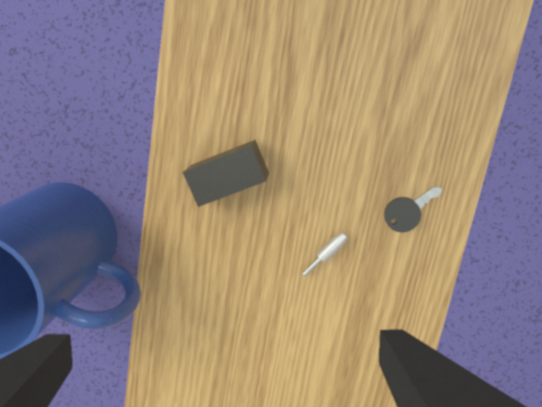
Input: Let me know the depth of the surface at (491, 276).
Output: 0.372 metres
Input: Where along the depth axis is the surface at (319, 44), counting from the camera?
Output: 0.340 metres
Input: If I'm looking through this camera, how far away is the plug at pixel (327, 251)?
Output: 0.366 metres
Input: What's the z-distance of the key at pixel (408, 211) from the camera?
Output: 0.360 metres
Input: Tell me the distance between the camera and the block at pixel (227, 173).
Output: 0.341 metres
Input: Looking at this photo, what's the depth of the mug at pixel (56, 261)?
Output: 0.300 metres
Input: From where this photo was taken, how far away is the surface at (419, 263)?
Output: 0.373 metres
